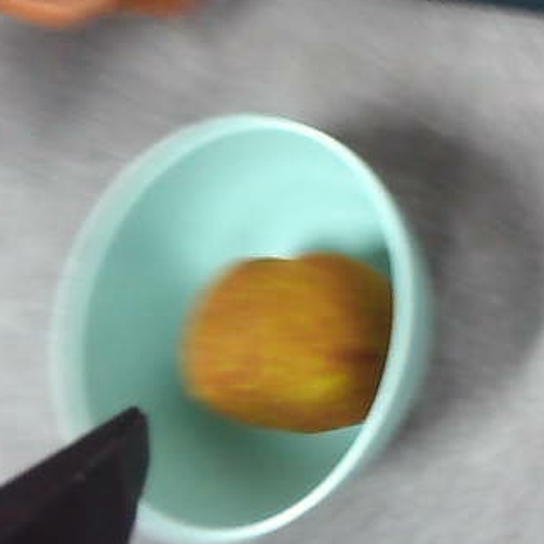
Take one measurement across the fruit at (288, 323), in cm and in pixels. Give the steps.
Actual size ~ 5.1 cm
Opposite edges: (271, 426), (300, 257)
Size in the image = sqrt((300 - 271)**2 + (426 - 257)**2) = 171 px
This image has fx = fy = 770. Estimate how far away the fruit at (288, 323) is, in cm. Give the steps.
Depth = focal length * actual size / size in the image = 770 * 5.1 / 171 = 23.0 cm
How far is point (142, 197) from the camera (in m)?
0.25
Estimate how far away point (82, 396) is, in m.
0.23
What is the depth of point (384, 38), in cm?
28.2
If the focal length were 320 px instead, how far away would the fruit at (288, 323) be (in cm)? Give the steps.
Depth = focal length * actual size / size in the image = 320 * 5.1 / 171 = 9.5 cm
